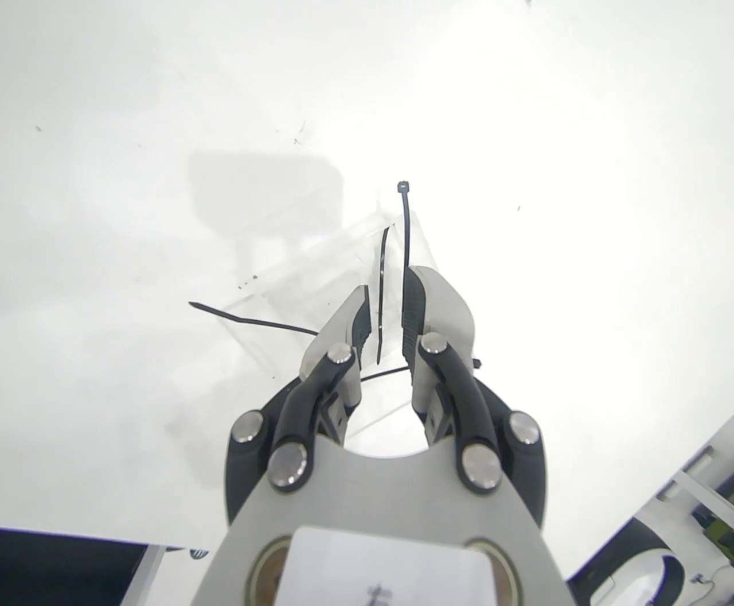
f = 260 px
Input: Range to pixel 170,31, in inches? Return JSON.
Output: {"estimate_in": 4.3}
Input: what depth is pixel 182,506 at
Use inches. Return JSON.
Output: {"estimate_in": 7.0}
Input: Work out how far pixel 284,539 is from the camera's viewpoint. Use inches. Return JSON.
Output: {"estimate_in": 1.9}
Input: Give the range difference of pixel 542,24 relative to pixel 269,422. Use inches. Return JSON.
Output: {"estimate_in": 2.8}
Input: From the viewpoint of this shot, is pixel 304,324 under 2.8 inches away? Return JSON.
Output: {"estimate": false}
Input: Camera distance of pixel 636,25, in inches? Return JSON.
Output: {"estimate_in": 6.0}
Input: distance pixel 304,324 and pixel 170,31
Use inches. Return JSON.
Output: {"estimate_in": 5.9}
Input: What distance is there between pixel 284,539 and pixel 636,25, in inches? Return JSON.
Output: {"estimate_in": 11.3}
